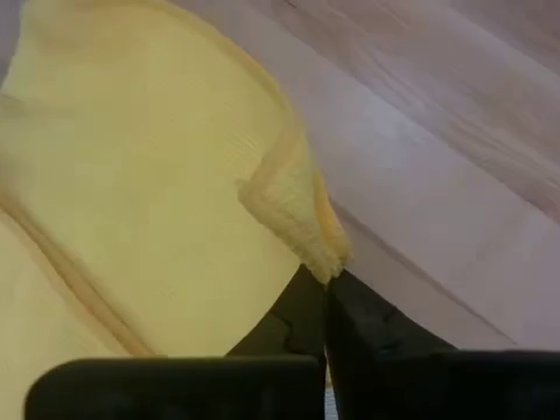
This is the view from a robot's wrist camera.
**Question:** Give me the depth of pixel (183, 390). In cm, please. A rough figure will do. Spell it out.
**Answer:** three centimetres

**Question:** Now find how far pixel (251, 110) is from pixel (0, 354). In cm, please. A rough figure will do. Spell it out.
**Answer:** fifteen centimetres

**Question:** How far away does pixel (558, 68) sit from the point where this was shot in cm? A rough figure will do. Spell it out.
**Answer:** fourteen centimetres

